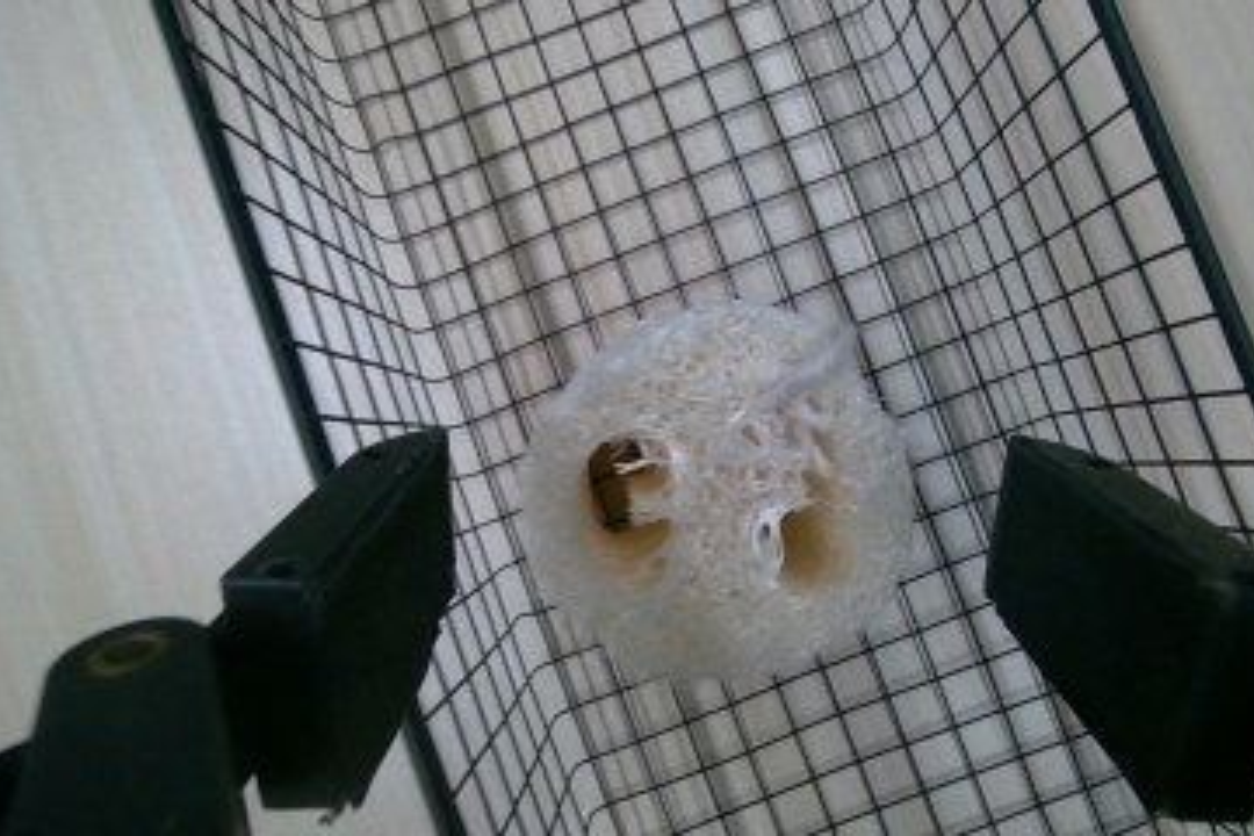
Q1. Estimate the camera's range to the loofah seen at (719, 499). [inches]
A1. 4.7

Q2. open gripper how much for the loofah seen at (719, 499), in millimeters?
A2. 60

